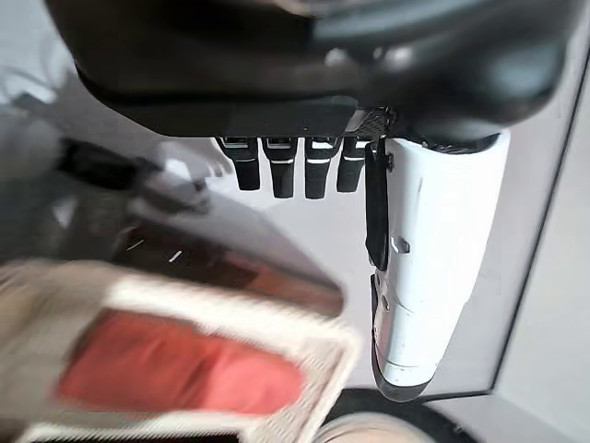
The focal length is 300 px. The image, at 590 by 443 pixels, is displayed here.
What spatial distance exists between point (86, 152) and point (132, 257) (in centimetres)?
37.8

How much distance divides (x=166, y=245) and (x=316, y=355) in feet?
0.785

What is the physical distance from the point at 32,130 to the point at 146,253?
0.428 meters

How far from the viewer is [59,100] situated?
0.526 meters

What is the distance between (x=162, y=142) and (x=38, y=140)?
0.659ft

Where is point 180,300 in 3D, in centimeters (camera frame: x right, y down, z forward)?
(-9.9, 6.8, 24.2)

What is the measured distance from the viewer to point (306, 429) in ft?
1.260

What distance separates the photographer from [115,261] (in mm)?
270

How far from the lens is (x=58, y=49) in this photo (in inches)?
20.12

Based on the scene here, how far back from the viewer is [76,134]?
0.550 m

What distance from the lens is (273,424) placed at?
40.7 cm

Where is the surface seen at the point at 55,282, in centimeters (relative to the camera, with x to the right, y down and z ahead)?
(-16.4, 4.4, 19.8)

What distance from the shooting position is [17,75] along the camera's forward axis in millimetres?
495

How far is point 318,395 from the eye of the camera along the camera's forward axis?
1.258 ft

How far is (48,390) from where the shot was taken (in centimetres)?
26.3

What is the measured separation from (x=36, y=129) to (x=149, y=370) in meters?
0.505

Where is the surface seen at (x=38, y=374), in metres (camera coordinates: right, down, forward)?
(-0.229, 0.137, 0.258)
